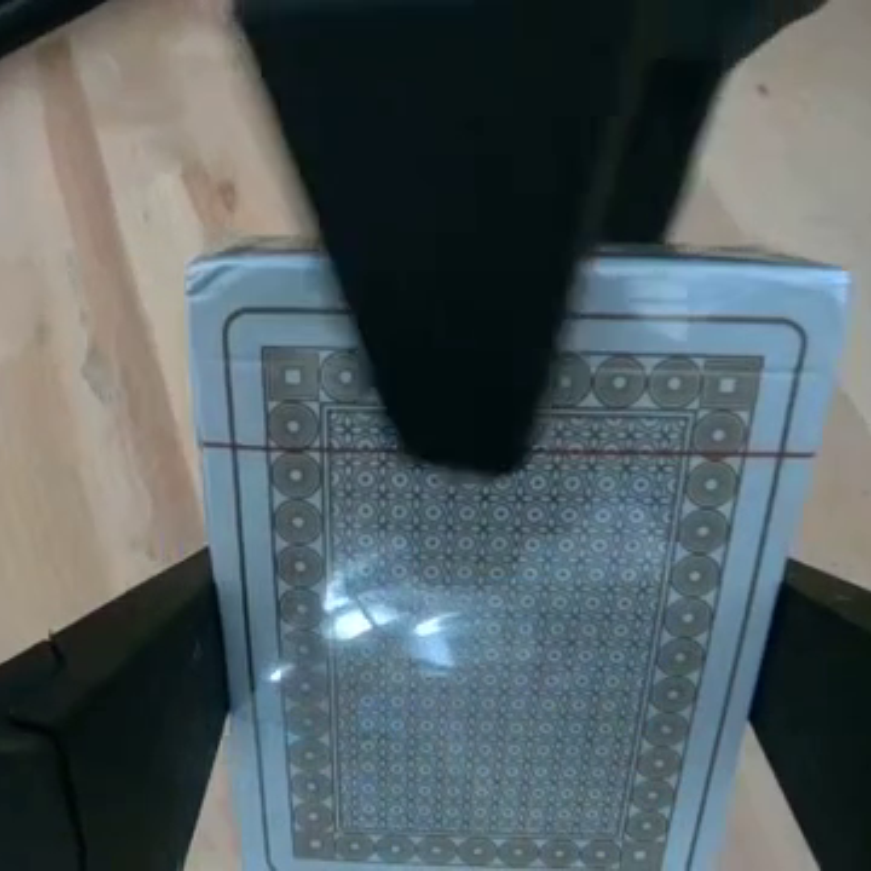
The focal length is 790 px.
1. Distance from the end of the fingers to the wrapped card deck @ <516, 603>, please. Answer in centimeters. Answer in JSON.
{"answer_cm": 2.2}
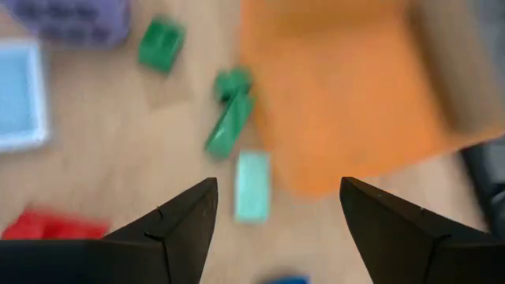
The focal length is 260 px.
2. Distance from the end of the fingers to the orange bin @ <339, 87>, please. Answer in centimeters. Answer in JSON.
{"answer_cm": 23.2}
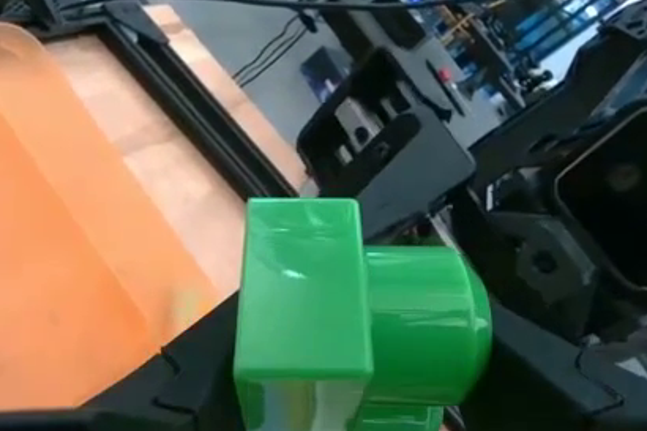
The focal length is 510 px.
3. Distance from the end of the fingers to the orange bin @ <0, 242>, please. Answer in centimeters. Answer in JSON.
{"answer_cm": 31.1}
